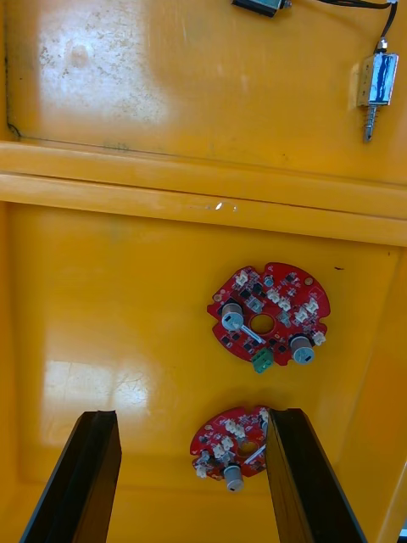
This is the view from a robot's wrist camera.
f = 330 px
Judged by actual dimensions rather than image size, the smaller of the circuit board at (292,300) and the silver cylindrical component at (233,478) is the silver cylindrical component.
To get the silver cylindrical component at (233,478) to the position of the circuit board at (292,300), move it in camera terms 4.1 centimeters to the right, 16.4 centimeters up and 4.0 centimeters back.
